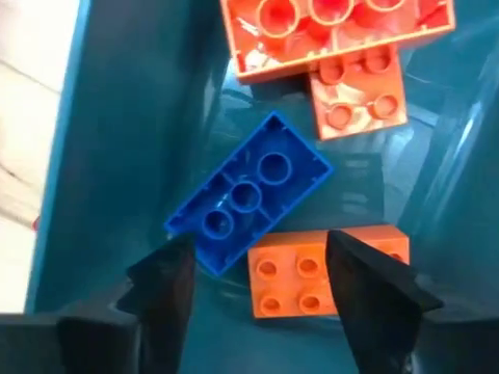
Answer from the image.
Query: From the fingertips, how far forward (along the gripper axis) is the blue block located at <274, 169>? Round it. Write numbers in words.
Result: three centimetres
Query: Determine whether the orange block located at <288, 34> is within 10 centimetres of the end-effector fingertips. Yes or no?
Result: yes
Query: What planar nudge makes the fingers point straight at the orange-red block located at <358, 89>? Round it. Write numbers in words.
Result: right by four centimetres; up by five centimetres
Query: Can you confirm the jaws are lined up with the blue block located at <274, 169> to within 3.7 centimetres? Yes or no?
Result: yes
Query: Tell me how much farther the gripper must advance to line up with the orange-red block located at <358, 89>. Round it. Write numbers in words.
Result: three centimetres
